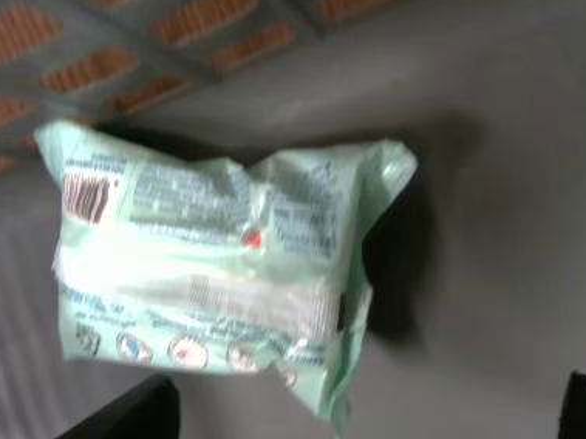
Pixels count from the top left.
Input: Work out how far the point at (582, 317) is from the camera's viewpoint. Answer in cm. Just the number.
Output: 15
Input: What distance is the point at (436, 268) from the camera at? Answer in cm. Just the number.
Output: 17
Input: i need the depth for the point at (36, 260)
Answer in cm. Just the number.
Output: 23
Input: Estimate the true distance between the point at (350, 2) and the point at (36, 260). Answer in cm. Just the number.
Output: 17
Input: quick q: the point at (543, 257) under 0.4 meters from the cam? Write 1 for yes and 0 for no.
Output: 1
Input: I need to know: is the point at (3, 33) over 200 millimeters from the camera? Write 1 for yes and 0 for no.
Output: 0
